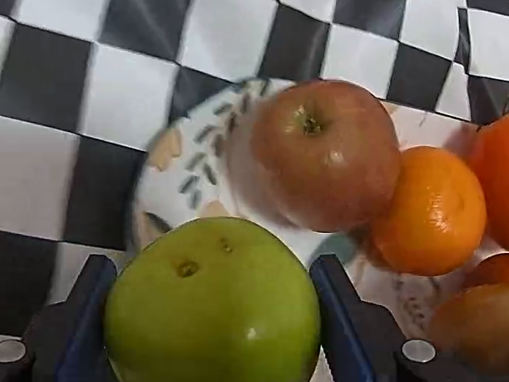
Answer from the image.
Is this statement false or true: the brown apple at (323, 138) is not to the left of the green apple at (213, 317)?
true

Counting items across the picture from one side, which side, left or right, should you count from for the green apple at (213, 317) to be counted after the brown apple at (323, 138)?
right

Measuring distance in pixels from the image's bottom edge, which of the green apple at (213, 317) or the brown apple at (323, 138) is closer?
the green apple

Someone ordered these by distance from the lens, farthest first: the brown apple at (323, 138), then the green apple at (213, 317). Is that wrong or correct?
correct

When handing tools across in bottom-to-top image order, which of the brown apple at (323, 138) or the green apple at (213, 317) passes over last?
the brown apple

